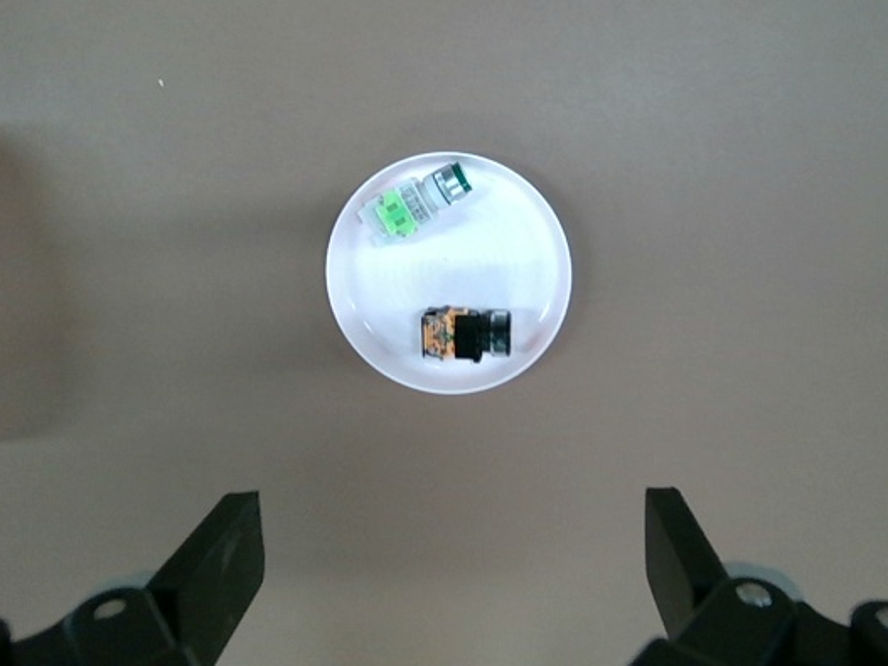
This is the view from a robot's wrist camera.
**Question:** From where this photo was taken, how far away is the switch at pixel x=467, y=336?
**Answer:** 483mm

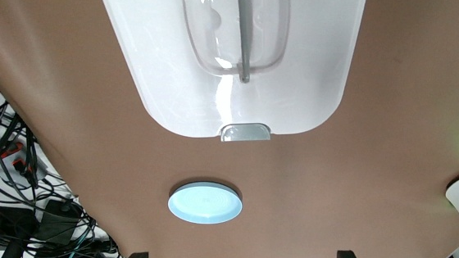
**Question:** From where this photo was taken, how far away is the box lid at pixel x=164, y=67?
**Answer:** 335mm

